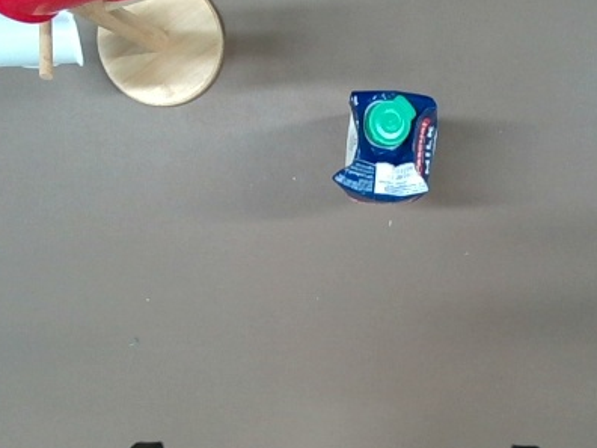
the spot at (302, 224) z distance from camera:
62.1 cm
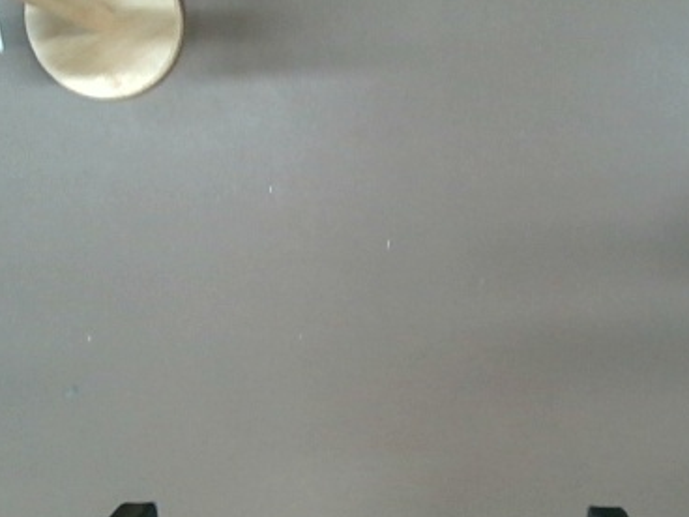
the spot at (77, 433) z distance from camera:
67.5 cm
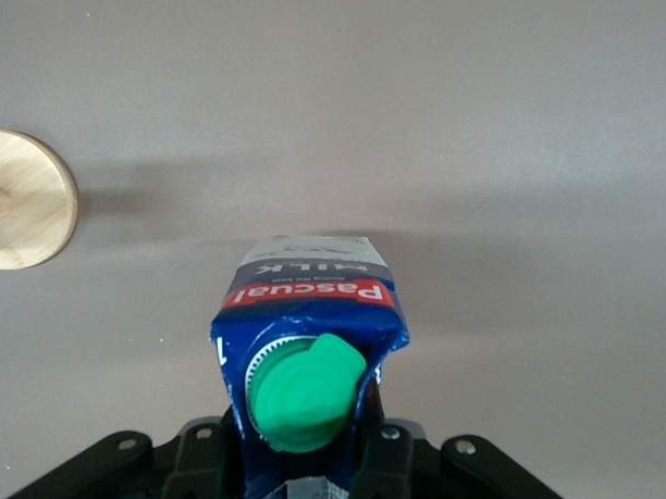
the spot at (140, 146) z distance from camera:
38.5 cm
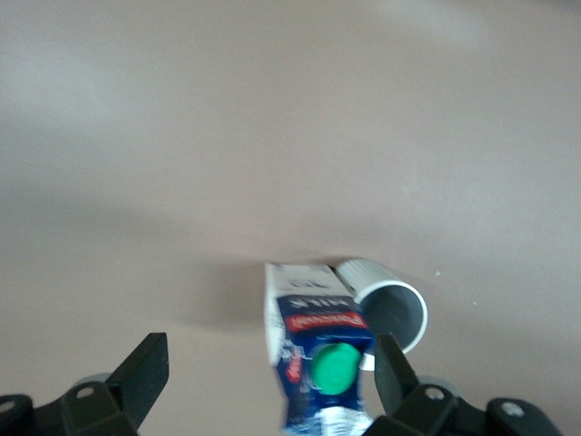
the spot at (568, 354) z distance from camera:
49.8 cm
